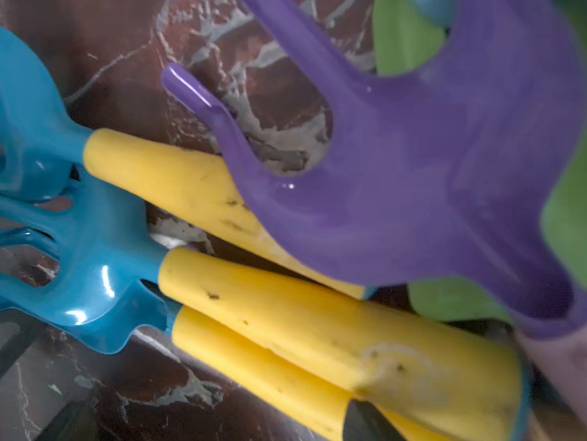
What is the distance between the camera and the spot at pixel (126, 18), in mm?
The spot at pixel (126, 18) sits about 121 mm away.
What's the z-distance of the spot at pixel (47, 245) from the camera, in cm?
The depth is 14.6 cm.
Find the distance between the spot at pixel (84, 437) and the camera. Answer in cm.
Around 8.3 cm.
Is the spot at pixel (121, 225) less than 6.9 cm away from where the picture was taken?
no
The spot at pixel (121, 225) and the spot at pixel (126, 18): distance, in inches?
It comes to 2.8 in.
